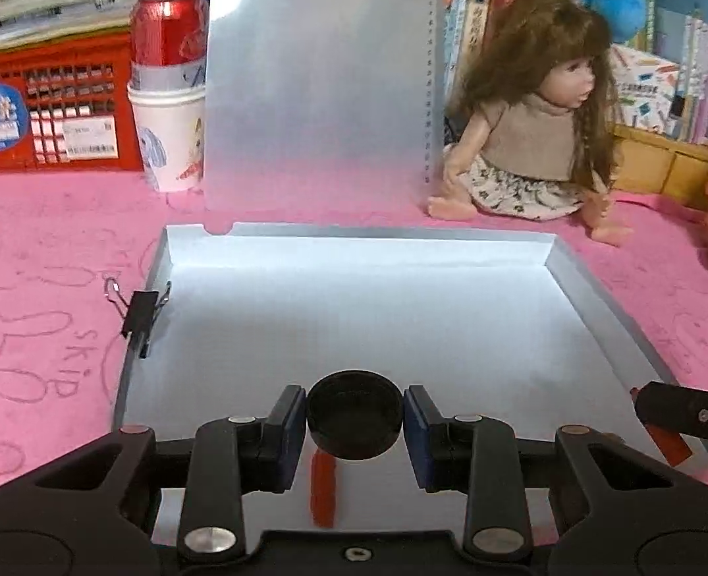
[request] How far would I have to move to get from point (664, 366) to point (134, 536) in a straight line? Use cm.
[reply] About 30 centimetres.
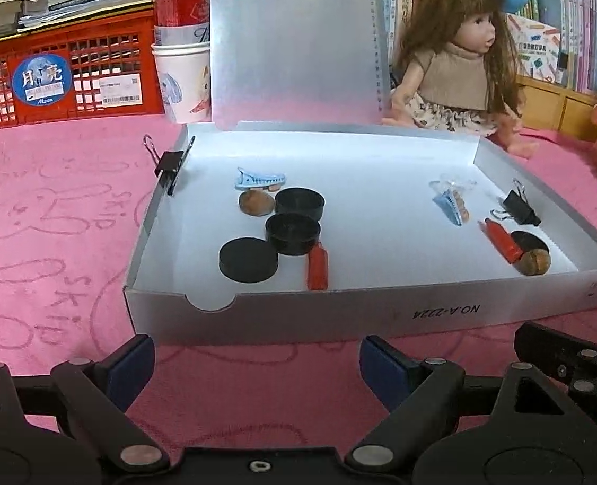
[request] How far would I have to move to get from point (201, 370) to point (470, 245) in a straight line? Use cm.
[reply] About 20 centimetres.
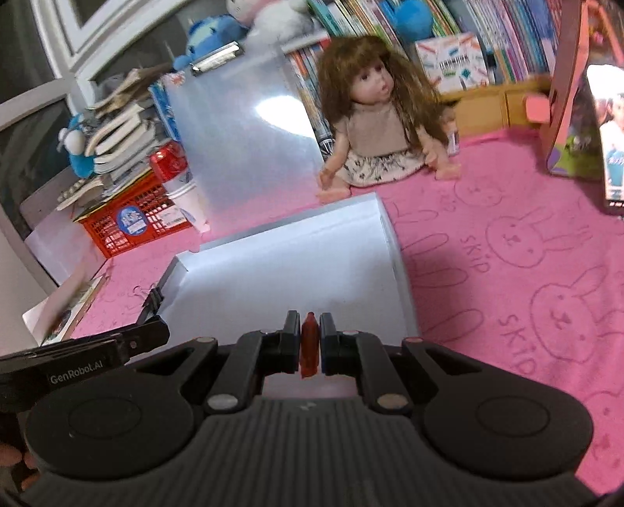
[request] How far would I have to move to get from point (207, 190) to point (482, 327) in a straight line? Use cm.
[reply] About 45 centimetres.
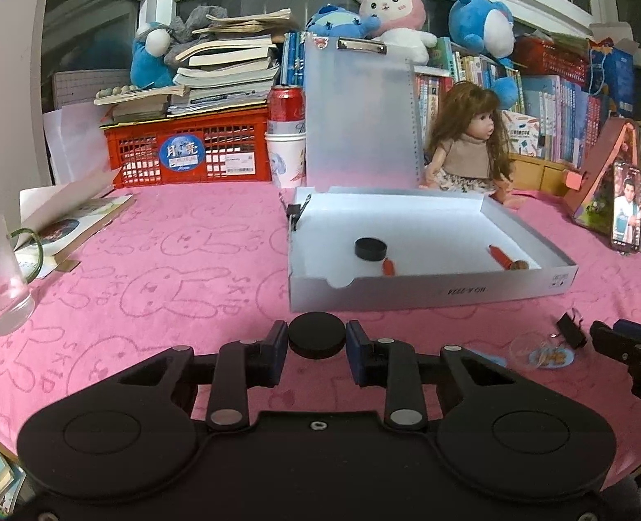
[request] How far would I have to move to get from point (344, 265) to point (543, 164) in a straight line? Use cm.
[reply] About 62 centimetres.
